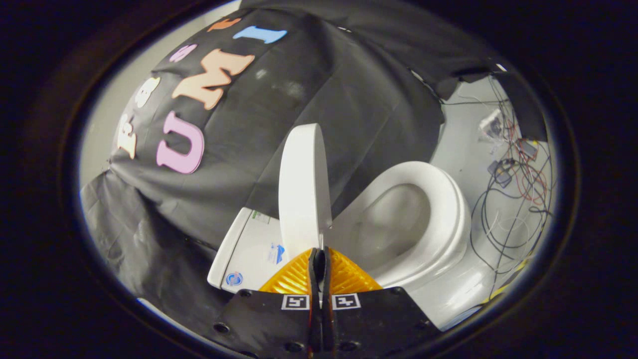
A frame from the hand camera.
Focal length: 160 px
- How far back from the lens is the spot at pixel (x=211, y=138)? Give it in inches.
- approximately 22.2 in
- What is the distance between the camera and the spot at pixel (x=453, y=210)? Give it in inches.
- approximately 7.7 in
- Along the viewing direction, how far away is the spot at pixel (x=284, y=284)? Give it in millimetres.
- approximately 83 mm
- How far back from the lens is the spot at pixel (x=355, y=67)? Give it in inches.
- approximately 23.1 in
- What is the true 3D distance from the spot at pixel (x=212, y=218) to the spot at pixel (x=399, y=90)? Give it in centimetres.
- approximately 121.5 cm
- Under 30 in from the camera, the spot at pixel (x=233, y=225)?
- yep
